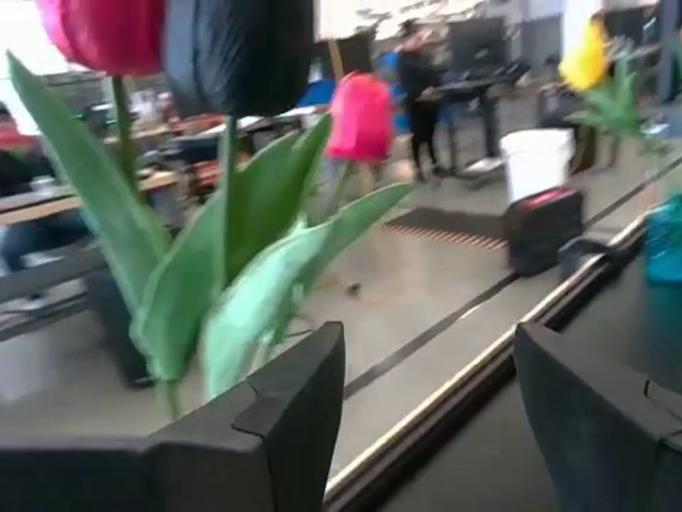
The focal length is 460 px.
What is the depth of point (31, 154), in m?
2.415
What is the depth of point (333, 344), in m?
0.089
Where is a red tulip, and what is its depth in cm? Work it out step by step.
Pixel: (360, 142)
Endpoints: (332, 114), (391, 120)
Size in the image = √((391 - 332)² + (120 - 114)²) = 59 px
Actual size ≈ 3.1 cm
Depth = focal length × actual size / size in the image = 460 × 3.1 / 59 = 24.2 cm
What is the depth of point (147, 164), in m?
2.699
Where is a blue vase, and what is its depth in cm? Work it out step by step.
Pixel: (678, 225)
Endpoints: (676, 194), (676, 282)
Size in the image = 282 - 194 = 88 px
Actual size ≈ 10.9 cm
Depth = focal length × actual size / size in the image = 460 × 10.9 / 88 = 57.0 cm
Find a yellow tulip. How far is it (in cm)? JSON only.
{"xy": [583, 68], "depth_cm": 47.1}
